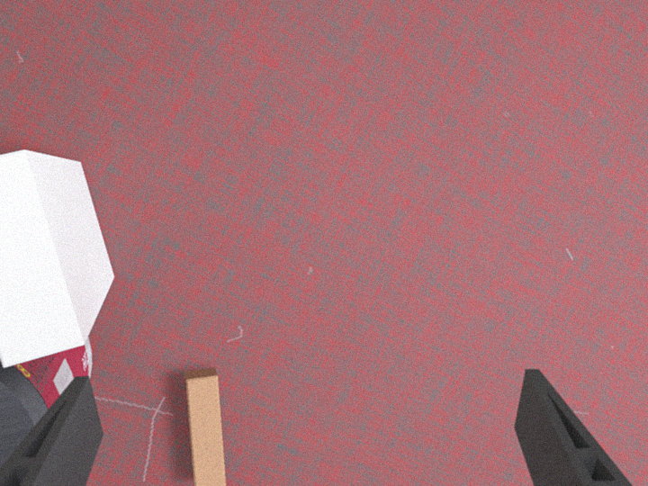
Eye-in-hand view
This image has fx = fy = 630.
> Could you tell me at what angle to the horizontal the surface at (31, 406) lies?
Approx. 44°
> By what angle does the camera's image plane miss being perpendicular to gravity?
Approx. 16°
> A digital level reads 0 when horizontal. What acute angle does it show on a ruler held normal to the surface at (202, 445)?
Approx. 90°
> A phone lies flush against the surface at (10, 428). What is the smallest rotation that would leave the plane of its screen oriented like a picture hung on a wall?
Approx. 90°
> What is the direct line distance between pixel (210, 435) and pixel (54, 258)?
Approx. 15.6 centimetres
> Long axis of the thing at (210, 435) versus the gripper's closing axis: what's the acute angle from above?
Approx. 88°
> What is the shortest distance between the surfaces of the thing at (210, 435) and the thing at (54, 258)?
Approx. 5.7 centimetres
